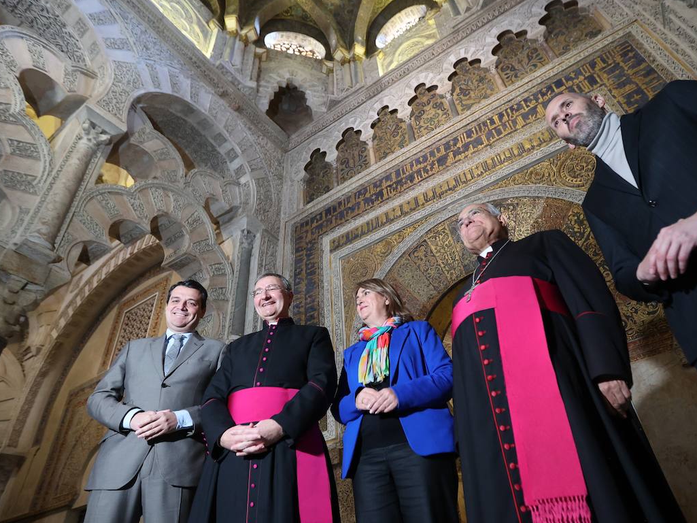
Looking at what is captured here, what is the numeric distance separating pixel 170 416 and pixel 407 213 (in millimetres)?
3058

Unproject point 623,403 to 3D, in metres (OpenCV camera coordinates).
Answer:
(0.77, 0.40, 1.19)

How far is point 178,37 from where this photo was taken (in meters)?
5.77

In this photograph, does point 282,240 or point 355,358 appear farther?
point 282,240

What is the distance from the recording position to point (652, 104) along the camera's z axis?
1.44 m

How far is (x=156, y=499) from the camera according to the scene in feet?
5.88

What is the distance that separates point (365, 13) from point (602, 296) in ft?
24.5

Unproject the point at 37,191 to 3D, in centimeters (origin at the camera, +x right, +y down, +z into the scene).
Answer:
(-247, -56, 384)

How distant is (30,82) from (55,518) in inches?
216

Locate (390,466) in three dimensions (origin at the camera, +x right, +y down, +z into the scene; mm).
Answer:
(159, 756, 1624)

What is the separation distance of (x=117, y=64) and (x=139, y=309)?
4254mm

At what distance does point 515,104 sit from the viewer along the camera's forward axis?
4.28m

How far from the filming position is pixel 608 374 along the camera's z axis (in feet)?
3.88

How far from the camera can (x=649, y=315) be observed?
104 inches

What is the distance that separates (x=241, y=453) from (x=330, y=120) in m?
5.42

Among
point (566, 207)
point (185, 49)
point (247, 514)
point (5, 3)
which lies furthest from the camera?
point (185, 49)

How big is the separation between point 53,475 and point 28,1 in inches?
243

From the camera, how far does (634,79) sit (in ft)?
11.4

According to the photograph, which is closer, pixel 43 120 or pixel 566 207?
pixel 566 207

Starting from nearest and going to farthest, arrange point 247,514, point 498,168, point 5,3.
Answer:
point 247,514 < point 498,168 < point 5,3

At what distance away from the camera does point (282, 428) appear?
1.64 metres

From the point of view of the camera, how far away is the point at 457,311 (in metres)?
1.72

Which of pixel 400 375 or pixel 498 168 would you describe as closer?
pixel 400 375
